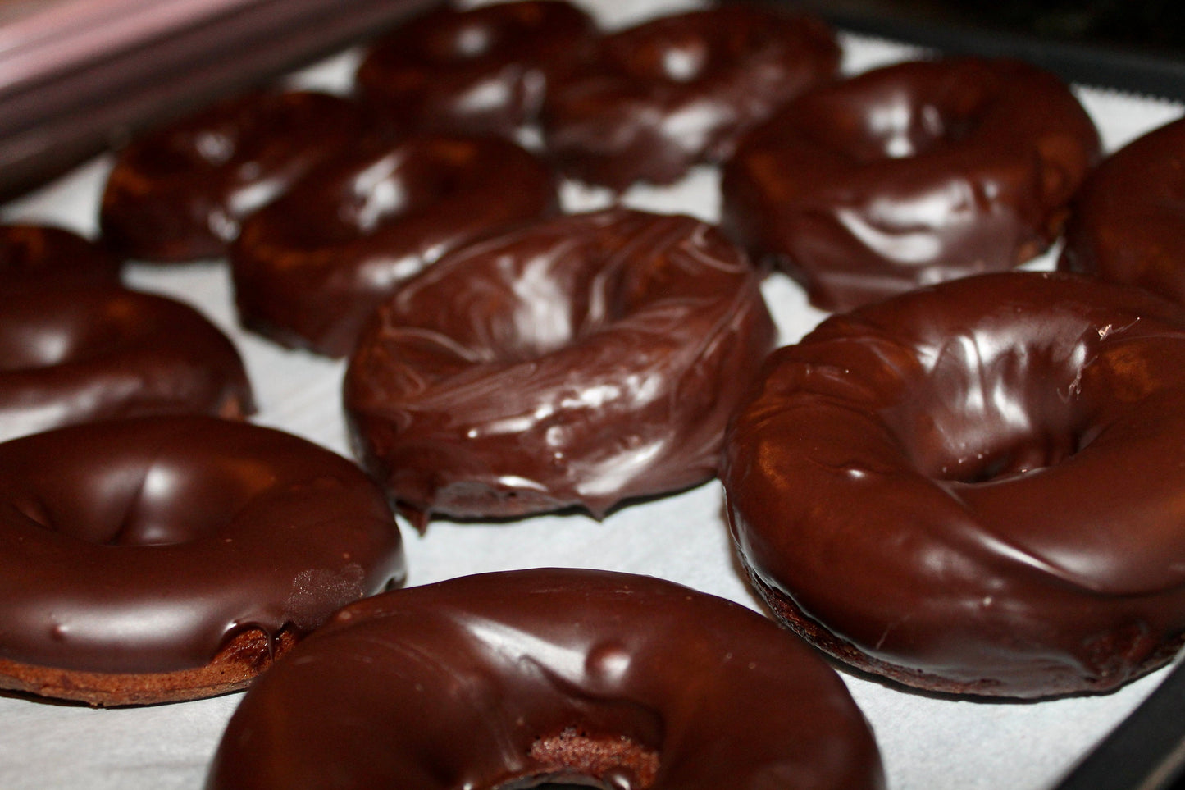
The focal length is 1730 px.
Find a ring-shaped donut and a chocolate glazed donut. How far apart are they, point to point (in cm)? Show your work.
Ring-shaped donut: pixel (548, 693), depth ≈ 24.8 cm
Chocolate glazed donut: pixel (558, 369), depth ≈ 29.3 cm
Difference across the image ≈ 4.7 cm
Depth difference = 29.3 − 24.8 = 4.5 cm
Straight-line distance = √(difference across the image² + depth difference²) = √(4.7² + 4.5²) = 6.5 cm
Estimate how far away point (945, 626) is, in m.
0.241
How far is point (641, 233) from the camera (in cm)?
32.5
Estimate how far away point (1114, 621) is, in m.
0.239
